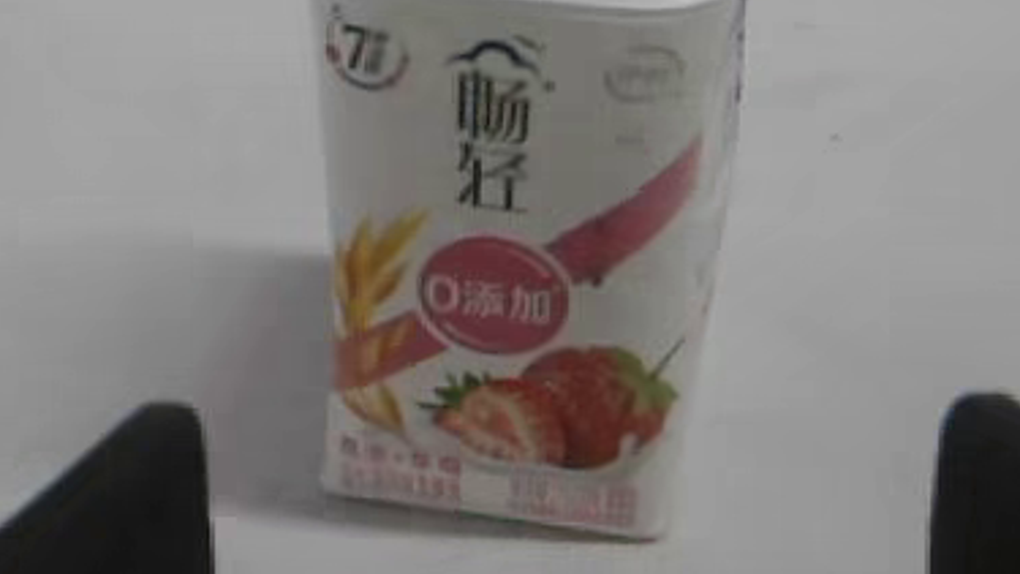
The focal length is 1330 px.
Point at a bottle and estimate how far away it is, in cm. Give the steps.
Position in the image: (531, 229)
Endpoints: (316, 62), (745, 83)
Size in the image = √((745 - 316)² + (83 - 62)²) = 430 px
Physical size ≈ 5.6 cm
Distance = focal length · physical size / size in the image = 1330 · 5.6 / 430 = 17.3 cm
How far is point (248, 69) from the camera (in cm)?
31.4
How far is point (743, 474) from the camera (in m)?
0.211
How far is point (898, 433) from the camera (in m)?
0.220
